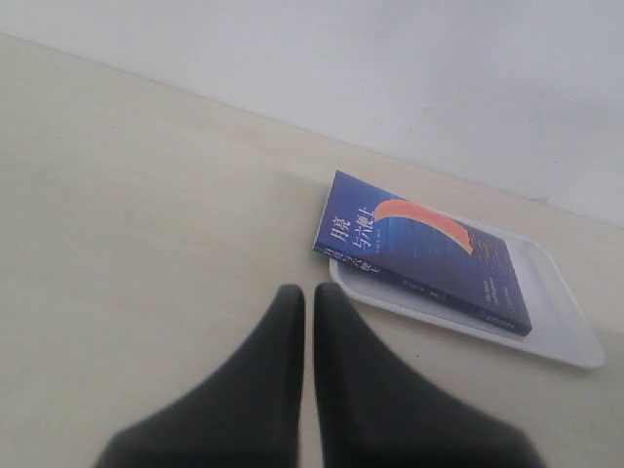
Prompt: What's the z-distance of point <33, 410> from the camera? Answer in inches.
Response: 10.6 inches.

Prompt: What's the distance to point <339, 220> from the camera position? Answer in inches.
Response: 17.8 inches.

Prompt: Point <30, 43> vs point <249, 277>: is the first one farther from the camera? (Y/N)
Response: Y.

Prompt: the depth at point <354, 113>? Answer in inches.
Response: 26.5 inches.

